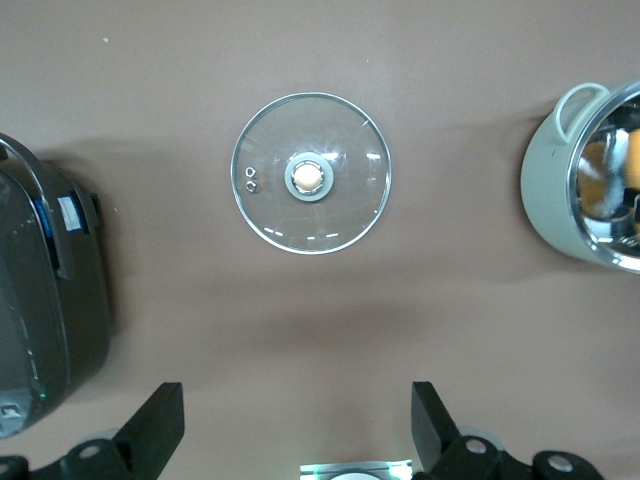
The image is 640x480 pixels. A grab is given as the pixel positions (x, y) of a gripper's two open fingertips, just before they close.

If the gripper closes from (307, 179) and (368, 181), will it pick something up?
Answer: No

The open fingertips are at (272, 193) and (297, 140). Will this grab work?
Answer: No

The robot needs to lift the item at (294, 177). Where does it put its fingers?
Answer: [[278, 175], [339, 180]]

